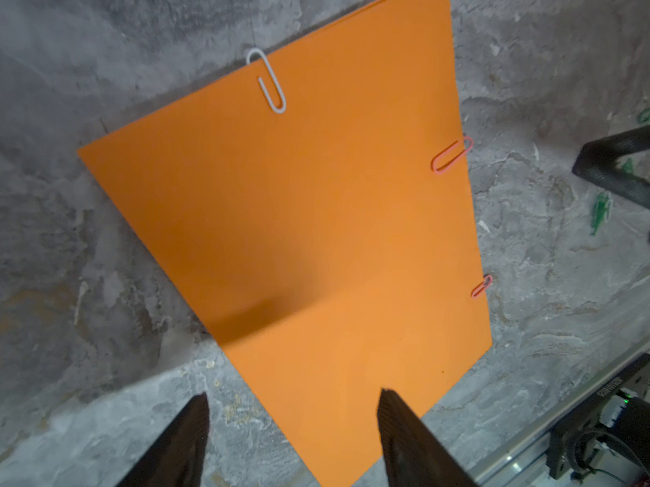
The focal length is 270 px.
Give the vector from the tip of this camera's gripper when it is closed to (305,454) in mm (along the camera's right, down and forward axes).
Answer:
(0, 54, 52)

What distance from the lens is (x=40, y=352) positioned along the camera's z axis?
7.8 cm

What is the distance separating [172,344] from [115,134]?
72 mm

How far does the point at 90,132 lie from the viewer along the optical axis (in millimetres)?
74

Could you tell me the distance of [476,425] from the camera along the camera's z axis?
8.95 inches

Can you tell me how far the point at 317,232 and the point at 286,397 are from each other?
7.7 cm

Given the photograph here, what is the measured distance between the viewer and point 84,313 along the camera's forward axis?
8.3 centimetres

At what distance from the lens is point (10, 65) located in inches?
2.51

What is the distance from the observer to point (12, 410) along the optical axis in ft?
0.25

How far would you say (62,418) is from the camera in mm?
85

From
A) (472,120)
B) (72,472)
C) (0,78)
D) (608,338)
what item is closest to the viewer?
(0,78)

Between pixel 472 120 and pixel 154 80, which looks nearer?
pixel 154 80

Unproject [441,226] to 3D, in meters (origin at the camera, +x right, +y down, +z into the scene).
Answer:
(0.061, -0.008, 0.156)

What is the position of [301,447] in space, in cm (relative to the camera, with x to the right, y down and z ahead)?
(-1.3, 10.1, 14.2)

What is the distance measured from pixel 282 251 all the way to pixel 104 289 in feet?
0.21

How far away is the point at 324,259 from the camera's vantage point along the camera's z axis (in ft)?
0.40

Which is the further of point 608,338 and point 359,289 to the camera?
point 608,338

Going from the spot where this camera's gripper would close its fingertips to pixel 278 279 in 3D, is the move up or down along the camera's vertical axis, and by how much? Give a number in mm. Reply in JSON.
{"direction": "up", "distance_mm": 38}

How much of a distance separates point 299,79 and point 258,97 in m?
0.02

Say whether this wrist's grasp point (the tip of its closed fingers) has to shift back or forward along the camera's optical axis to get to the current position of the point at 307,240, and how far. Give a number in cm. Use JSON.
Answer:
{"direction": "forward", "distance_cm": 2.3}

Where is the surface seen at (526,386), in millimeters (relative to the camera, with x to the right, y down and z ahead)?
(170, 114, 253)

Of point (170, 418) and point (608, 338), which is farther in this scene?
point (608, 338)

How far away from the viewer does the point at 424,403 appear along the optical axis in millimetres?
186

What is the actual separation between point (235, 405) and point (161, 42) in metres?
0.13

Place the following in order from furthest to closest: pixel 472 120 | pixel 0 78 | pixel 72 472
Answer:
pixel 472 120 → pixel 72 472 → pixel 0 78

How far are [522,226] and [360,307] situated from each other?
0.13m

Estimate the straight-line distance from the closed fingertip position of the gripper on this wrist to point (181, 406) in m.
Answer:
0.05
